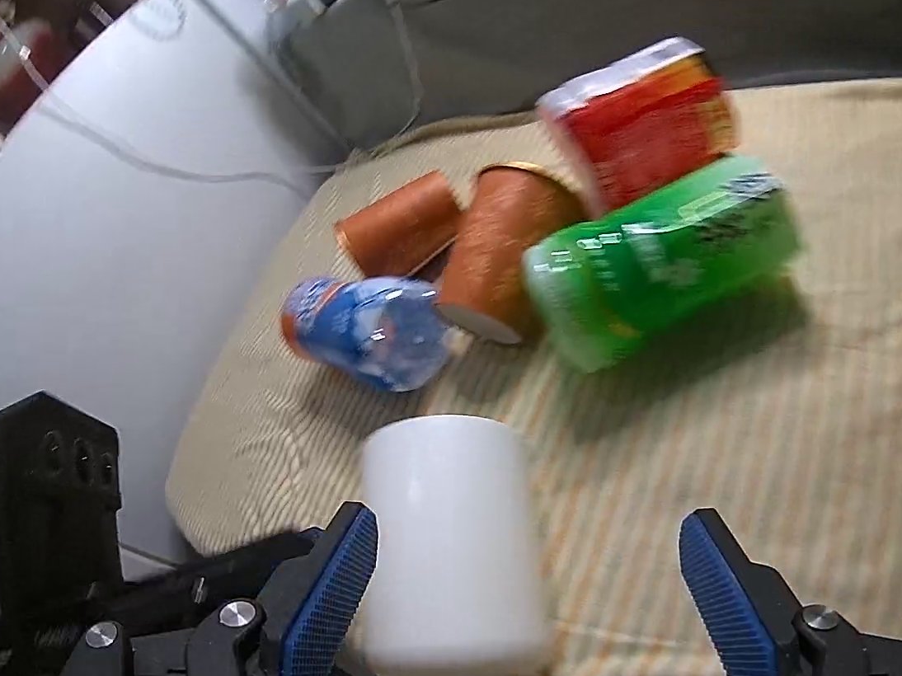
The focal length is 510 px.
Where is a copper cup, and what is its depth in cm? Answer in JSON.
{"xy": [390, 238], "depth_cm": 32.8}
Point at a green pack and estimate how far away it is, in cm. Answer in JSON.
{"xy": [605, 283], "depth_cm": 19.8}
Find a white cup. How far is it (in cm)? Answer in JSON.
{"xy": [454, 607], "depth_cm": 15.1}
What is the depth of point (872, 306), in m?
0.187
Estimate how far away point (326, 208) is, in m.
0.541
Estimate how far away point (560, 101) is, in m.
0.248
